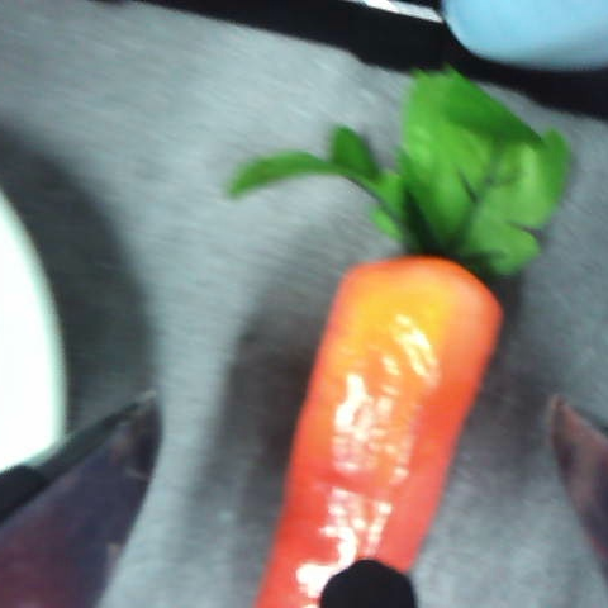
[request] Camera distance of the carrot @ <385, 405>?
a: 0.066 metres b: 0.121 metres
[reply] b
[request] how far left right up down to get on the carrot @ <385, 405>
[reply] Right by 0.006 metres / up by 0.008 metres
